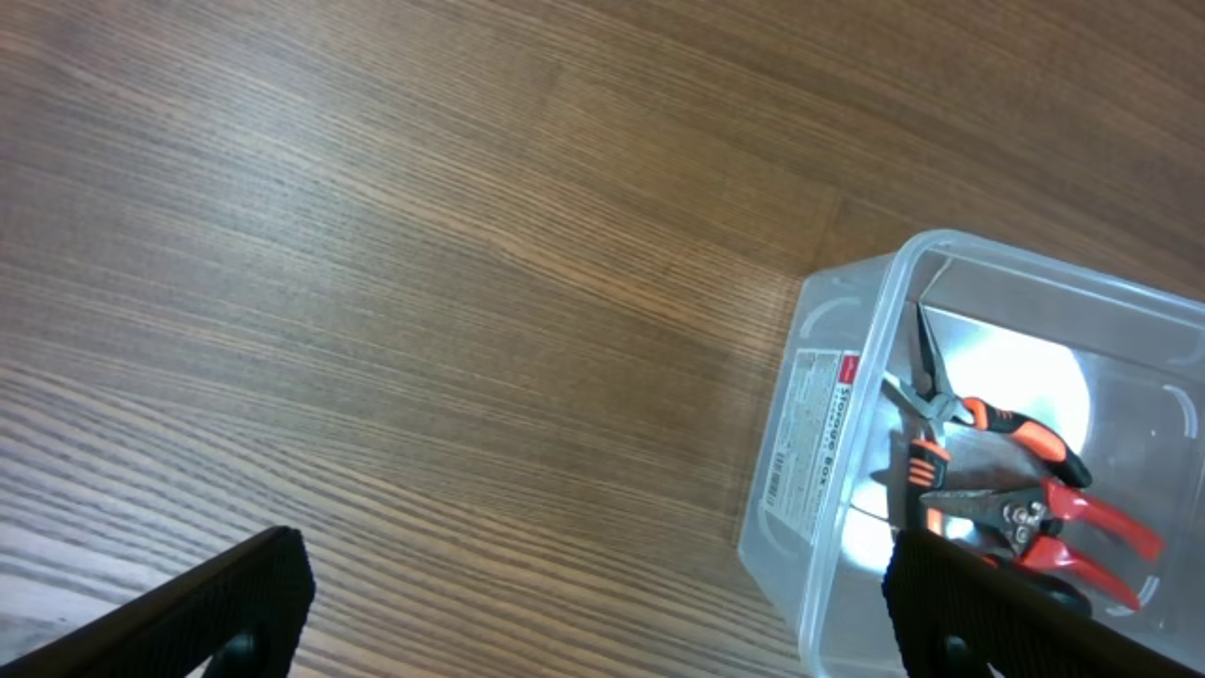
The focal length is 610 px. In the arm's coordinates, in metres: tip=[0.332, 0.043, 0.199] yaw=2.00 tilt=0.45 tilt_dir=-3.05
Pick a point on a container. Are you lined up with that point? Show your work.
Container: at (1074, 345)
Spot straight below the gripper: (533, 394)
Error right in the picture: about 0.317 m
Error up in the picture: about 0.024 m
Picture right, in the arm's axes = (cos(yaw), sin(yaw)) = (cos(2.00), sin(2.00)) = (-0.416, 0.909)
Picture up, in the arm's axes = (-sin(yaw), cos(yaw)) = (-0.909, -0.416)
Move = error right * picture right + error up * picture up = 0.317 * (-0.416, 0.909) + 0.024 * (-0.909, -0.416) = (-0.154, 0.278) m
Target = tip + move = (0.332, 0.043) + (-0.154, 0.278) = (0.178, 0.321) m
Distance to move = sqrt((-0.154)^2 + 0.278^2) = 0.318 m
Lined up (within 0.02 m)? 0.318 >= 0.02, so no
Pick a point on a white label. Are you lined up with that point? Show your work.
White label: at (810, 422)
Spot straight below the gripper: (533, 394)
Error right in the picture: about 0.120 m
Error up in the picture: about -0.008 m
Picture right, in the arm's axes = (cos(yaw), sin(yaw)) = (cos(2.00), sin(2.00)) = (-0.416, 0.909)
Picture up, in the arm's axes = (-sin(yaw), cos(yaw)) = (-0.909, -0.416)
Move = error right * picture right + error up * picture up = 0.120 * (-0.416, 0.909) + (-0.008) * (-0.909, -0.416) = (-0.043, 0.112) m
Target = tip + move = (0.332, 0.043) + (-0.043, 0.112) = (0.289, 0.155) m
Distance to move = sqrt((-0.043)^2 + 0.112^2) = 0.120 m
Lined up (within 0.02 m)? 0.120 >= 0.02, so no
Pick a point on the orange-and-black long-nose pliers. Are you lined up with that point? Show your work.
Orange-and-black long-nose pliers: at (938, 405)
Spot straight below the gripper: (533, 394)
Error right in the picture: about 0.218 m
Error up in the picture: about -0.007 m
Picture right, in the arm's axes = (cos(yaw), sin(yaw)) = (cos(2.00), sin(2.00)) = (-0.416, 0.909)
Picture up, in the arm's axes = (-sin(yaw), cos(yaw)) = (-0.909, -0.416)
Move = error right * picture right + error up * picture up = 0.218 * (-0.416, 0.909) + (-0.007) * (-0.909, -0.416) = (-0.084, 0.201) m
Target = tip + move = (0.332, 0.043) + (-0.084, 0.201) = (0.248, 0.244) m
Distance to move = sqrt((-0.084)^2 + 0.201^2) = 0.218 m
Lined up (within 0.02 m)? 0.218 >= 0.02, so no
